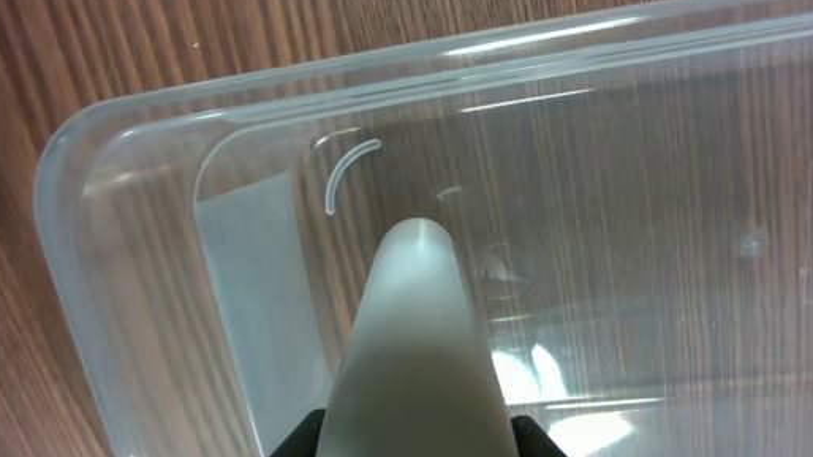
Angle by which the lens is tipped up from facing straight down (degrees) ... 16
